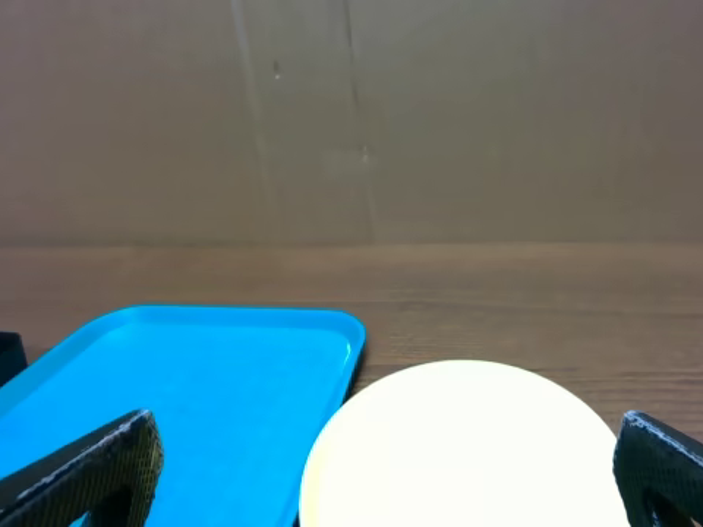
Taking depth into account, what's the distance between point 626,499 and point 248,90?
Around 24.7 inches, point to point.
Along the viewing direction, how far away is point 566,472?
It's roughly 10.8 inches from the lens.
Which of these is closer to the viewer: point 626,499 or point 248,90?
The nearer one is point 626,499.
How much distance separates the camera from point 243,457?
About 13.3 inches.
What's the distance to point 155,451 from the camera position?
Approximately 3.8 inches.
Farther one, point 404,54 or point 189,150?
Point 189,150.
